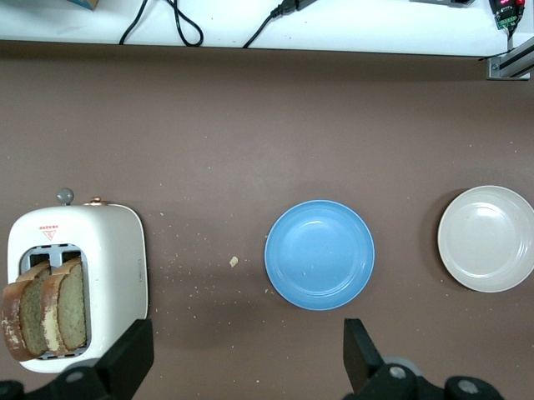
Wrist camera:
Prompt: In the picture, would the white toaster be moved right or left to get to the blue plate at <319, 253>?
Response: right

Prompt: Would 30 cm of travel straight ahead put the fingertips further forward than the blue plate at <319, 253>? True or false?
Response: false

